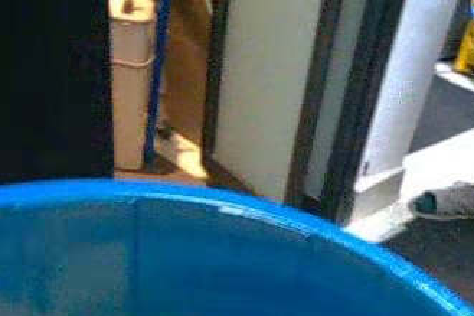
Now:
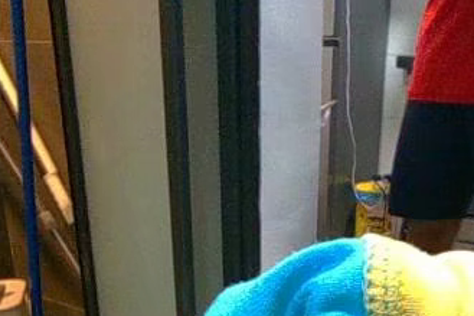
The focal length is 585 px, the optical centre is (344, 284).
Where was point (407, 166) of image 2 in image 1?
out of view
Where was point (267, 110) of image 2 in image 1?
out of view
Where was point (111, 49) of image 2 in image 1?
out of view
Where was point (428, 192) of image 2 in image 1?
out of view
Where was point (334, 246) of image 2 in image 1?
moved
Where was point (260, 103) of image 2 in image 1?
out of view
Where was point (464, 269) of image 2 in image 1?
moved
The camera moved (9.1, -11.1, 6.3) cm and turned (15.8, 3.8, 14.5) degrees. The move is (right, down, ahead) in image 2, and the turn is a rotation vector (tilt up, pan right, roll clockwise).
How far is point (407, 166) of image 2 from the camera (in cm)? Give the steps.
Same point in image 1: out of view, so can't triangulate
Depth by eye ≈ 112.9 cm
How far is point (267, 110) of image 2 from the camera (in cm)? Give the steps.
Same point in image 1: out of view, so can't triangulate
Depth by eye ≈ 98.4 cm
